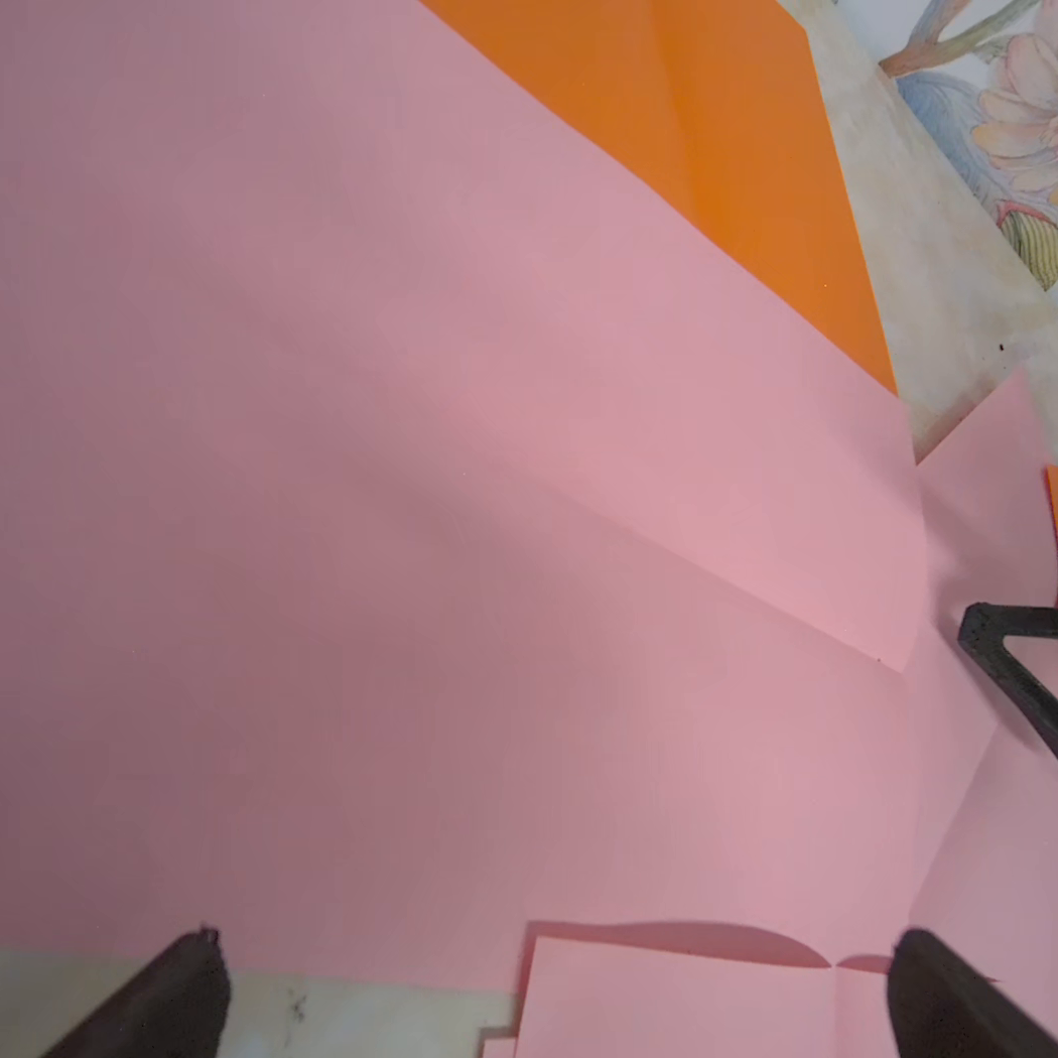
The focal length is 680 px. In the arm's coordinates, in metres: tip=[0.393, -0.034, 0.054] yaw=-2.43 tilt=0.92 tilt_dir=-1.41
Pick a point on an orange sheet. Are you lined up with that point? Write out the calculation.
Orange sheet: at (685, 82)
Going straight down, the gripper lands at: (427, 926)
Error right in the image ≈ 0.080 m
Error up in the image ≈ 0.246 m
Image right, in the arm's axes = (cos(yaw), sin(yaw)) = (cos(-2.43), sin(-2.43)) = (-0.757, -0.653)
Image up, in the arm's axes = (-sin(yaw), cos(yaw)) = (0.653, -0.757)
Move = error right × image right + error up × image up = 0.080 × (-0.757, -0.653) + 0.246 × (0.653, -0.757) = (0.100, -0.238) m
Target = tip + move = (0.393, -0.034) + (0.100, -0.238) = (0.493, -0.272) m
Distance to move = √(0.100² + (-0.238)²) = 0.258 m
Lined up (within 0.02 m)? 0.258 ≥ 0.02, so no
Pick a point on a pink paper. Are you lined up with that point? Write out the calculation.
Pink paper: at (256, 526)
Going straight down, the gripper lands at: (427, 926)
Error right in the image ≈ -0.038 m
Error up in the image ≈ 0.069 m
Image right, in the arm's axes = (cos(yaw), sin(yaw)) = (cos(-2.43), sin(-2.43)) = (-0.757, -0.653)
Image up, in the arm's axes = (-sin(yaw), cos(yaw)) = (0.653, -0.757)
Move = error right × image right + error up × image up = -0.038 × (-0.757, -0.653) + 0.069 × (0.653, -0.757) = (0.074, -0.027) m
Target = tip + move = (0.393, -0.034) + (0.074, -0.027) = (0.467, -0.061) m
Distance to move = √(0.074² + (-0.027)²) = 0.079 m
Lined up (within 0.02 m)? 0.079 ≥ 0.02, so no
